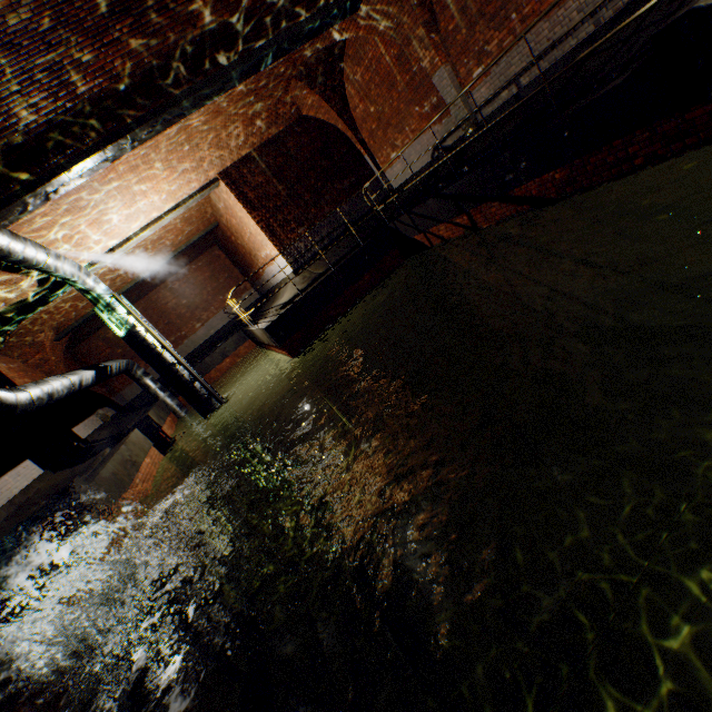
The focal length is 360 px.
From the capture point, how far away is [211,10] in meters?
5.77

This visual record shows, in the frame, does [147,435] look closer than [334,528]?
No

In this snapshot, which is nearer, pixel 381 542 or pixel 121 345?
pixel 381 542

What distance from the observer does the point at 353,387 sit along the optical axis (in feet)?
36.5

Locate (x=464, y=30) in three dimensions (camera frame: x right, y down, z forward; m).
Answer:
(2.40, -7.20, 7.88)

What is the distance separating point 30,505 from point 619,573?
446 inches

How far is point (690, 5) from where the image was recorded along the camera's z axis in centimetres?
411

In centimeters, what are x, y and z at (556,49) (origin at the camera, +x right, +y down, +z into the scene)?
(389, -594, 690)

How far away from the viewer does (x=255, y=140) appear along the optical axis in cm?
1138

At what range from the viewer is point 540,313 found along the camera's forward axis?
891cm

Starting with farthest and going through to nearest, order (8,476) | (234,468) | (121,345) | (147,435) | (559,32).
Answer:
(121,345)
(234,468)
(147,435)
(8,476)
(559,32)

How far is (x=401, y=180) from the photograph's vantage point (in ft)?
42.0

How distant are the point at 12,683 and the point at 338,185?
1349cm

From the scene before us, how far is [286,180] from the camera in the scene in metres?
12.1

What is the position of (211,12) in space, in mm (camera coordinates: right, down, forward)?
(-2349, -5596, 5805)

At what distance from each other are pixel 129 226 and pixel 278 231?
4.36 meters

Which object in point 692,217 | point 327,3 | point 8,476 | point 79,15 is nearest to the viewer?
point 79,15

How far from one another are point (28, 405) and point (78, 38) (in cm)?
586

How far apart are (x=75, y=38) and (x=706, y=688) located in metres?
10.9

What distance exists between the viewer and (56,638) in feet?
14.4

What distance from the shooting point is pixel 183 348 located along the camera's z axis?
66.8 ft

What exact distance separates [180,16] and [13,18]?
2339 mm
